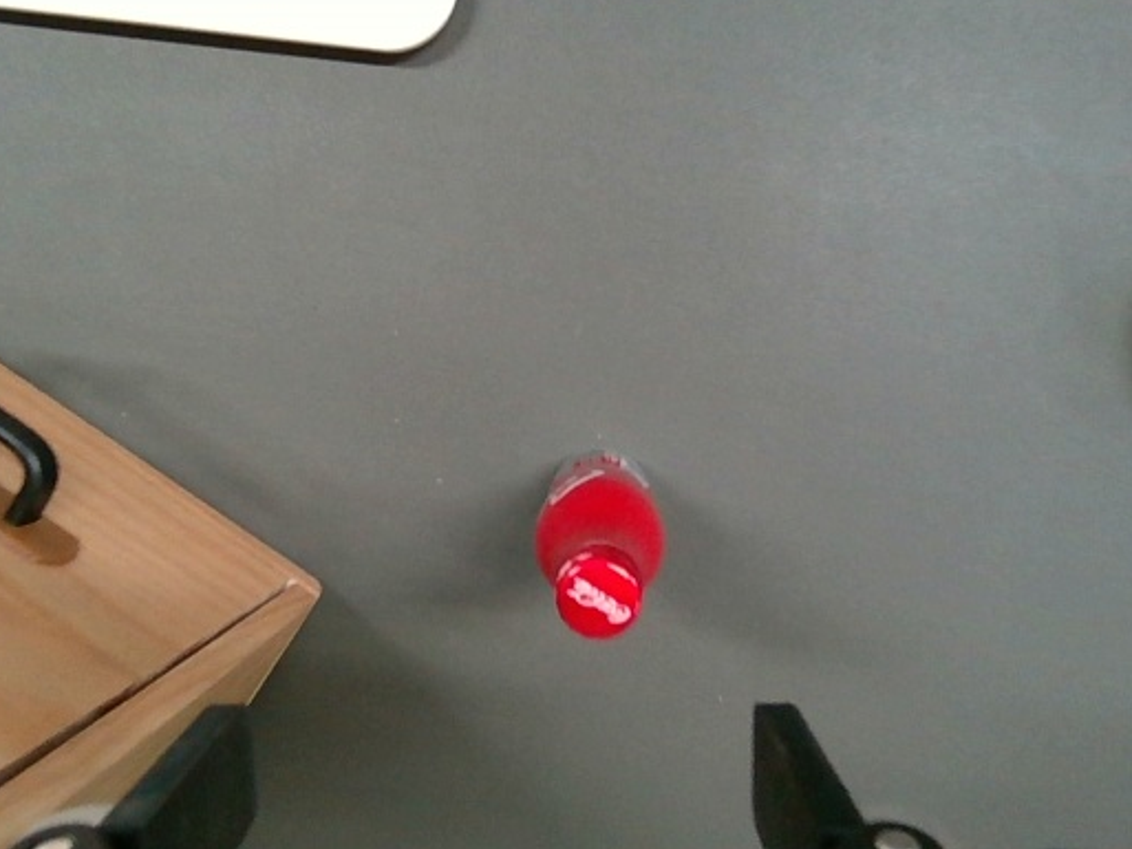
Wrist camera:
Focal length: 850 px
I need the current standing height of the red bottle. It stands 18.4 centimetres high.
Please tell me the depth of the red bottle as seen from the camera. 30.1 centimetres.
